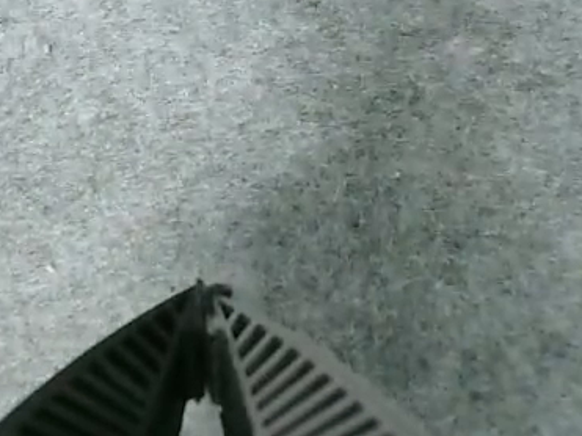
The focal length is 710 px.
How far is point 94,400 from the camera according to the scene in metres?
0.099

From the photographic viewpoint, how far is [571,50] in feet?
0.673

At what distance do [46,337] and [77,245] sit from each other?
2.8cm

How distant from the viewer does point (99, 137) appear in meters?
0.207

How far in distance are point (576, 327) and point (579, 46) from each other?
0.273 ft

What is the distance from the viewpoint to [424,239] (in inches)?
7.27

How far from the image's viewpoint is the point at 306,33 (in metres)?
0.219

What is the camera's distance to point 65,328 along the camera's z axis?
0.180 m

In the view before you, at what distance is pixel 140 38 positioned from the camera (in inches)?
8.87

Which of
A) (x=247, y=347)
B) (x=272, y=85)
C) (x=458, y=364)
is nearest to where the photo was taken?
(x=247, y=347)

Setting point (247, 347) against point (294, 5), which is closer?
point (247, 347)

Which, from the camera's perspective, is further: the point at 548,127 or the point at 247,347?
the point at 548,127

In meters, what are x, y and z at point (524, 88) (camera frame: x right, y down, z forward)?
(0.065, -0.036, 0.201)

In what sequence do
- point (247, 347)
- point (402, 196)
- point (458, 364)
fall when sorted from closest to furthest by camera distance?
point (247, 347), point (458, 364), point (402, 196)

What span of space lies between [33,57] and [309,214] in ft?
0.343

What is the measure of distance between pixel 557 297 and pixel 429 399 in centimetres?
4.0

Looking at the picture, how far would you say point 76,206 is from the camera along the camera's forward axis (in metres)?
0.198

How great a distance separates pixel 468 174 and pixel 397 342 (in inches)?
1.97

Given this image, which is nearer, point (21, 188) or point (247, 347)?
point (247, 347)

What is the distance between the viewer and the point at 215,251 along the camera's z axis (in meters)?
0.189

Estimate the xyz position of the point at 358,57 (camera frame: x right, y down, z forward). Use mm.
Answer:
(20, -48, 213)

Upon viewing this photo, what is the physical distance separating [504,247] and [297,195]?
0.055 m

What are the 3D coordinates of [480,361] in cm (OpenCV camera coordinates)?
(4.4, 3.3, 17.0)
